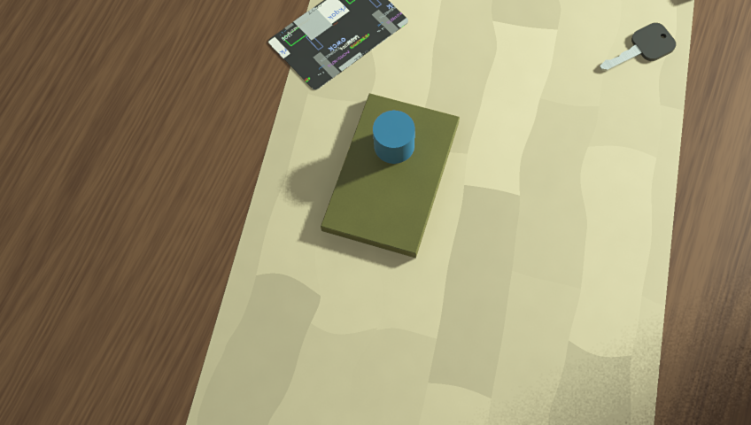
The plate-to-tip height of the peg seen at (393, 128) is 23mm.
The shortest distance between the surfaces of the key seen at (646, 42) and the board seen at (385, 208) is 105mm.
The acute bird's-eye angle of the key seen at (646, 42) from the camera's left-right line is 28°.
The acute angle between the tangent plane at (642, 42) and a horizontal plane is 0°.
